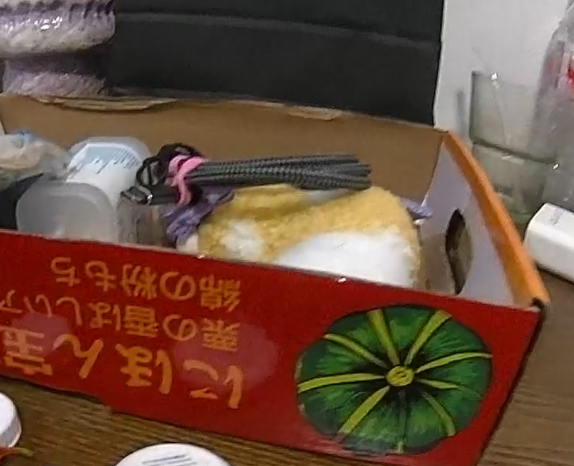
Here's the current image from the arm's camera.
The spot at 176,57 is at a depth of 436mm.
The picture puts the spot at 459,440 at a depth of 170mm.
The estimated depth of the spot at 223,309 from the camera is 162mm.
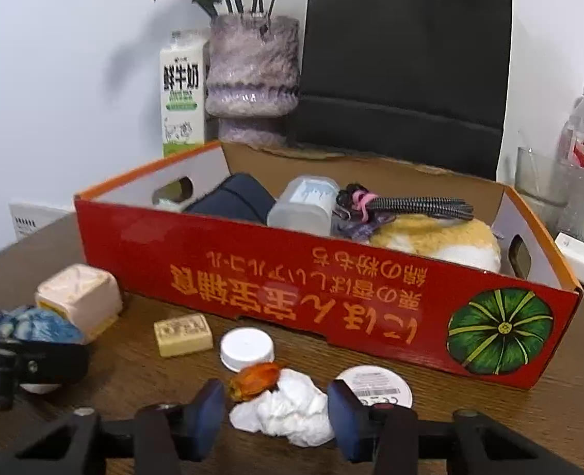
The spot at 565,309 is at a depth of 158mm.
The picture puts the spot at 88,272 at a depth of 224mm.
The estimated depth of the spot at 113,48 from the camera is 667mm.
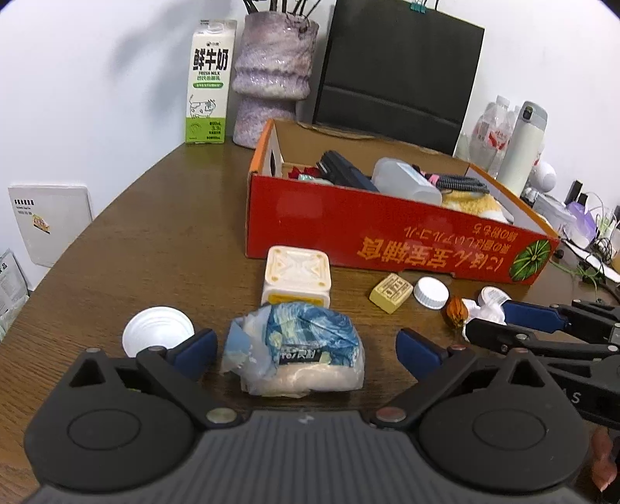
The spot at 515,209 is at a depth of 305mm.
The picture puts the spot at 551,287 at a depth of 278mm.
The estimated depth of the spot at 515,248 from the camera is 228mm.
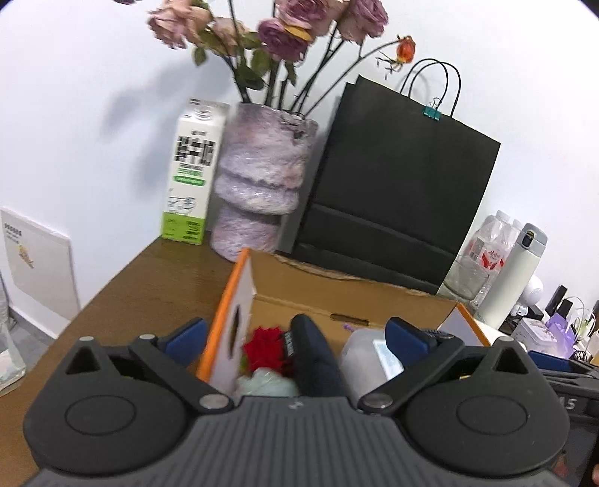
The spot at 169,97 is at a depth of 433mm.
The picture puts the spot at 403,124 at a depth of 352mm.
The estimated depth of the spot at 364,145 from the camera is 364mm.
